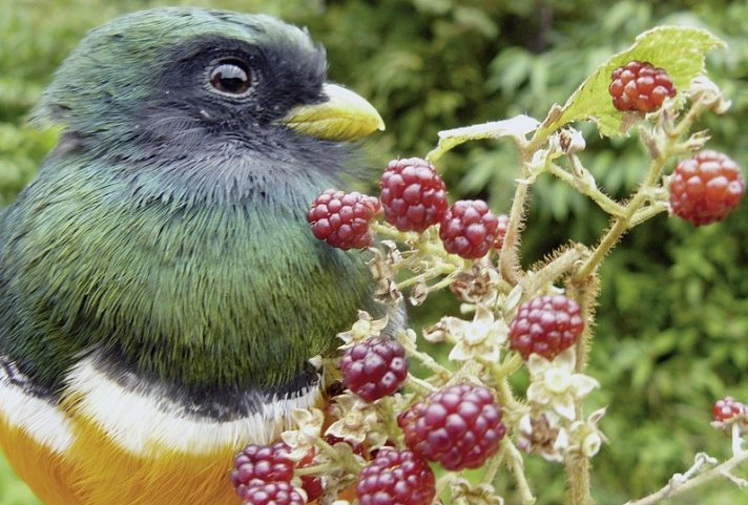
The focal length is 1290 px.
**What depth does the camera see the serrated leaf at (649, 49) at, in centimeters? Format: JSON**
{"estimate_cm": 19.4}

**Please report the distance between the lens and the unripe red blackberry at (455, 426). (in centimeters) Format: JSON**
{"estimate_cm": 17.0}

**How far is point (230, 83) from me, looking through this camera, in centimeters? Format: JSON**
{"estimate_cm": 24.3}

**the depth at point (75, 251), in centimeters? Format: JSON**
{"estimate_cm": 21.8}

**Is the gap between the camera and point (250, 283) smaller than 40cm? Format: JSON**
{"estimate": true}

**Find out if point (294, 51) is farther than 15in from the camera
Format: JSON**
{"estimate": false}

